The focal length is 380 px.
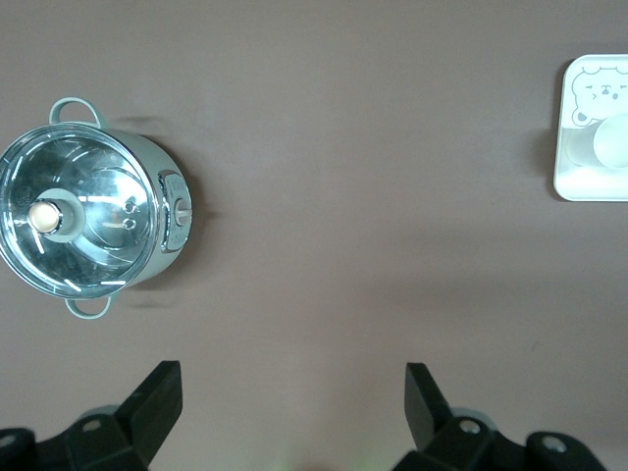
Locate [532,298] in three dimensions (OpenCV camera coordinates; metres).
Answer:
(0.364, 0.100, 0.639)

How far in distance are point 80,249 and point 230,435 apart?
0.421 meters

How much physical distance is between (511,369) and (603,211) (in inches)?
11.97

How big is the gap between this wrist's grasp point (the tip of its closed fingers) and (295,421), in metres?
0.594

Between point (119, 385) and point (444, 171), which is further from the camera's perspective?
point (119, 385)

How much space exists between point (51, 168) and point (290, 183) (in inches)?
13.75

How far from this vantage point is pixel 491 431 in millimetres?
102

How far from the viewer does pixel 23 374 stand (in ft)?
2.311

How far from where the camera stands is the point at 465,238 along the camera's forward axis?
0.631 meters

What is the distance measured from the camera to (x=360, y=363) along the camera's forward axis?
0.670 meters

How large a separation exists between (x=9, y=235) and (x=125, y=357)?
0.285m

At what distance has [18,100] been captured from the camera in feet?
2.074

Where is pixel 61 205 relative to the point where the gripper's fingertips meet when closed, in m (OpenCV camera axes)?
(-0.309, -0.105, 0.306)

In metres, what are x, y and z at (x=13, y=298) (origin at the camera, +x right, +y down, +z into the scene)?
(-0.551, 0.107, 0.684)

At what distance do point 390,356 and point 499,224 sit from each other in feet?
0.957

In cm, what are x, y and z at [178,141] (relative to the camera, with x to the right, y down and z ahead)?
(-23.1, -16.3, 63.1)

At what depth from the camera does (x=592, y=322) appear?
640 millimetres

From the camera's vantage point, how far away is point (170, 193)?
540mm

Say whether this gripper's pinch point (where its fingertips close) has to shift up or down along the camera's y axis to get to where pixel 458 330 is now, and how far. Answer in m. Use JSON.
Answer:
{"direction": "down", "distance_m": 0.094}

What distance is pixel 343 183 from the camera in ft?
2.060

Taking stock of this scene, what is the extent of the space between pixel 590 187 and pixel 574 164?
0.045m

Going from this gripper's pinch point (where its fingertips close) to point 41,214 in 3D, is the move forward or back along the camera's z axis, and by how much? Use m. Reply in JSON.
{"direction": "forward", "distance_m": 0.298}

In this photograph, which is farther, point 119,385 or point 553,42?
point 119,385

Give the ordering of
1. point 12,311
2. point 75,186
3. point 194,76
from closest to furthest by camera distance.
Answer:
1. point 75,186
2. point 194,76
3. point 12,311

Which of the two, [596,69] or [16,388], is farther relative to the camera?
[16,388]

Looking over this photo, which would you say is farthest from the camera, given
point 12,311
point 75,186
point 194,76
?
point 12,311

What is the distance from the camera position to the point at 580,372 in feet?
2.142
